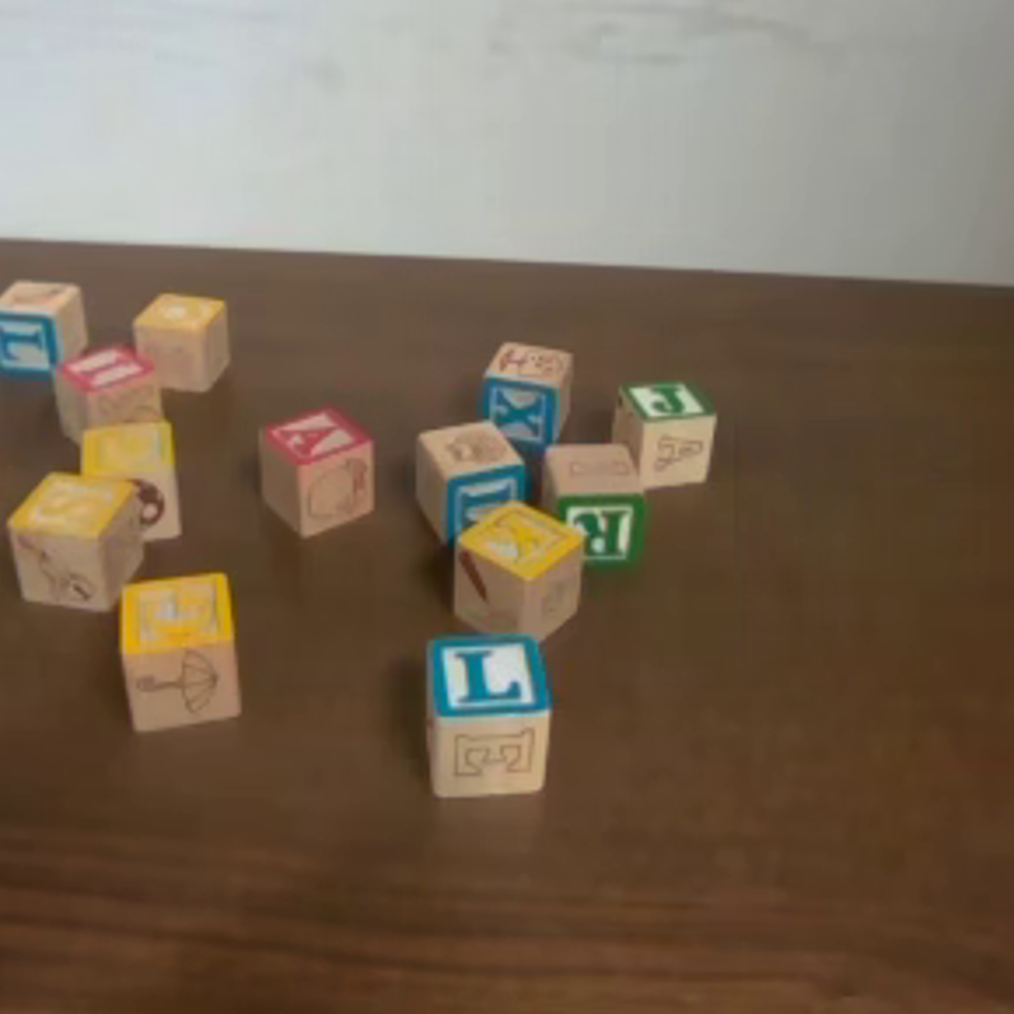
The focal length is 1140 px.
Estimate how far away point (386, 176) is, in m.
0.619
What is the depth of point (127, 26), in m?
0.580
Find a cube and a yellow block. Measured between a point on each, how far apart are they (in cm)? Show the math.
Cube: at (484, 669), depth ≈ 31.0 cm
Yellow block: at (176, 617), depth ≈ 32.4 cm
Gap in the image plane ≈ 8.8 cm
Depth gap = 32.4 − 31.0 = 1.4 cm
Straight-line distance = √(gap in the image plane² + depth gap²) = √(8.8² + 1.4²) = 8.9 cm
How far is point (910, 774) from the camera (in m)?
0.324
